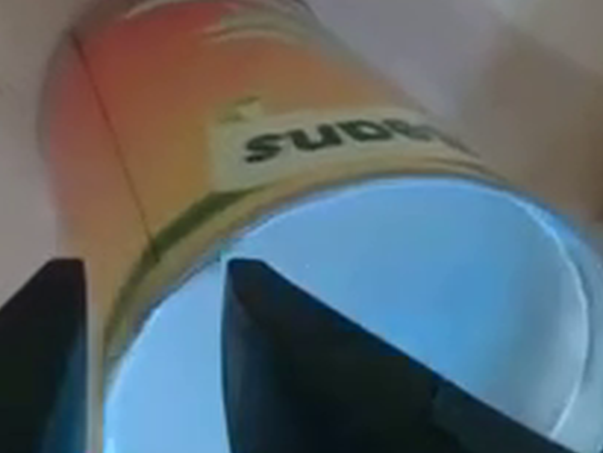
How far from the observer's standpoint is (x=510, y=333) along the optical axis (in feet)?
0.466

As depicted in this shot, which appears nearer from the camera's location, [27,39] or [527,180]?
[27,39]

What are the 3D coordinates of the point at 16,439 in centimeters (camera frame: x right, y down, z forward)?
(-1.8, 1.4, 6.1)

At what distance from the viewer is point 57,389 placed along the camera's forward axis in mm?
69

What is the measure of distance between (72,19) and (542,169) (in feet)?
0.377

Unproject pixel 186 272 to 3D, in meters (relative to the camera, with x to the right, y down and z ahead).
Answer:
(-0.013, 0.005, 0.110)

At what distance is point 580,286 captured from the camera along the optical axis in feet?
0.449

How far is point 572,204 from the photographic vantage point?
0.246m

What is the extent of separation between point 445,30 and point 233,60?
3.13 inches

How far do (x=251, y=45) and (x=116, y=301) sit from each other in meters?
0.052

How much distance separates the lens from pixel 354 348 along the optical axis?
0.082m

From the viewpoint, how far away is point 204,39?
157mm

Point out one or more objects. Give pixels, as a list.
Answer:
- orange-labelled can (316,251)

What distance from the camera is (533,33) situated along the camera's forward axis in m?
0.220

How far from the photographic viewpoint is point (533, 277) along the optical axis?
0.138 m

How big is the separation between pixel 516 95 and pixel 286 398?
0.147m
